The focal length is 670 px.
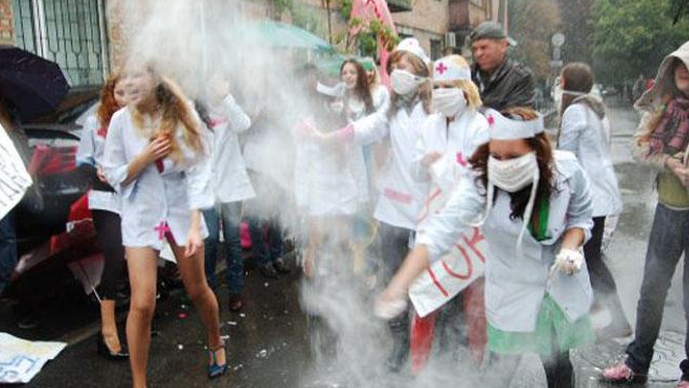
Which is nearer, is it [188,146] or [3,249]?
[188,146]

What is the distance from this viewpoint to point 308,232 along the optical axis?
5.79m

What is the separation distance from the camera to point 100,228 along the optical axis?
4349mm

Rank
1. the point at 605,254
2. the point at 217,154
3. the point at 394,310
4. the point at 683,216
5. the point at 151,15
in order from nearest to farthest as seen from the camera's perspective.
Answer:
the point at 394,310
the point at 683,216
the point at 151,15
the point at 217,154
the point at 605,254

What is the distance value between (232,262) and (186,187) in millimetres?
1722

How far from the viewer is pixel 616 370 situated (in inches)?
150

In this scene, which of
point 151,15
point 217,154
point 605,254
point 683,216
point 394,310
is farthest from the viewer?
point 605,254

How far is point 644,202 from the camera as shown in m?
9.57

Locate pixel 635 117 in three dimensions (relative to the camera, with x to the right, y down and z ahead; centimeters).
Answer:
(1305, -342, 2983)

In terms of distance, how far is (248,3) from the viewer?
36.1 ft

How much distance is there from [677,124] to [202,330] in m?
3.38

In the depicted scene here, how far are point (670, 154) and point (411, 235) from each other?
1.54 metres

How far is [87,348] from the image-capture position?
461 cm

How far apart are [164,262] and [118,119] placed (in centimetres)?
222

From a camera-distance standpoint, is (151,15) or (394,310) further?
(151,15)

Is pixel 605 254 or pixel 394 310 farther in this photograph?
pixel 605 254

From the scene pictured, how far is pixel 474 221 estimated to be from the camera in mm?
2856

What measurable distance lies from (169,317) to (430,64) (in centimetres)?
270

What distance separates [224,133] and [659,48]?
112ft

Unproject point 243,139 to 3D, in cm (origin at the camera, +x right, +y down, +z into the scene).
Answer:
(-93, -50, 622)

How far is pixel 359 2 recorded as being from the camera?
8.75m

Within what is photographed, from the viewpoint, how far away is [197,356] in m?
4.41

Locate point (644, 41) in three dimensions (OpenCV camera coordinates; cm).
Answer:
(1526, -774, 3392)
